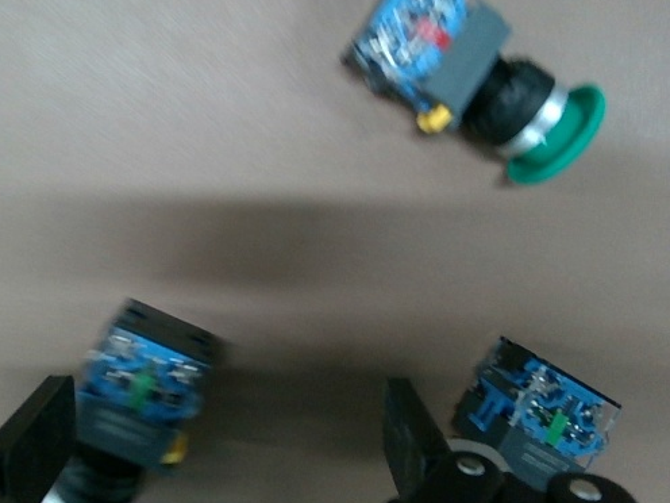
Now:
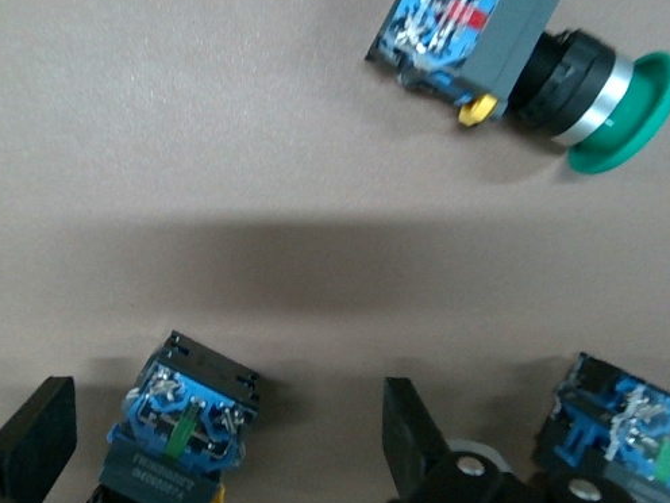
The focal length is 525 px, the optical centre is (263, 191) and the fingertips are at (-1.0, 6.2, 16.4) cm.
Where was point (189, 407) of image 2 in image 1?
[146, 365]
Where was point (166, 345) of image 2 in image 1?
[124, 311]
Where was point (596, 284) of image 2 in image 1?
[519, 278]
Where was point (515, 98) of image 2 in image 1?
[468, 112]
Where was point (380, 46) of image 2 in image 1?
[355, 53]
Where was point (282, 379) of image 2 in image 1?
[235, 339]
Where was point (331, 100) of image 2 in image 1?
[306, 96]
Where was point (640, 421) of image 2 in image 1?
[540, 395]
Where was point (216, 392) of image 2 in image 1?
[172, 350]
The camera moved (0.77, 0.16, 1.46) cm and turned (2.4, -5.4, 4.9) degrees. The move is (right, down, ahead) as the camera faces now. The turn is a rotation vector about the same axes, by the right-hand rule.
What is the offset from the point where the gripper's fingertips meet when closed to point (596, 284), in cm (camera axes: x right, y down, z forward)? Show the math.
Match in image 1: (519, 278)
Lens distortion: small
Corrected for the turn = (519, 278) rotated by (-2.4, 5.4, -4.9) degrees = (594, 280)
Parallax in y = 280 - 284 = -4 px, too small to triangulate
Depth: about 17.2 cm
Right of the camera = (x - centre x) * depth / focal length = (596 - 263) * 17.2 / 525 = 10.9 cm
Down from the camera = (y - centre y) * depth / focal length = (284 - 191) * 17.2 / 525 = 3.0 cm
From the fingertips = (right, down, depth) - fingertips = (10.9, 3.0, 17.2) - (-1.0, 6.2, 16.4) = (11.9, -3.2, 0.8) cm
Between the fingers? no
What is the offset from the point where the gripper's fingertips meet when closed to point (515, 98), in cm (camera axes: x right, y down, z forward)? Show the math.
Match in image 1: (468, 112)
Lens distortion: small
Corrected for the turn = (468, 112) rotated by (-2.4, 5.4, -4.9) degrees = (519, 112)
Parallax in y = 112 - 98 = 14 px
Pixels from centre = 112 - 191 = -79 px
Depth = (focal length * move down - pixels from centre * move ahead) / parallax = (525 * 0.16 - (-79) * 1.46) / 14 = (84 - (-115.34)) / 14 = 199.34 / 14 = 14.2 cm
Right of the camera = (x - centre x) * depth / focal length = (515 - 263) * 14.2 / 525 = 6.8 cm
Down from the camera = (y - centre y) * depth / focal length = (98 - 191) * 14.2 / 525 = -2.5 cm
From the fingertips = (right, down, depth) - fingertips = (6.8, -2.5, 14.2) - (-1.0, 6.2, 16.4) = (7.8, -8.7, -2.2) cm
Between the fingers? no
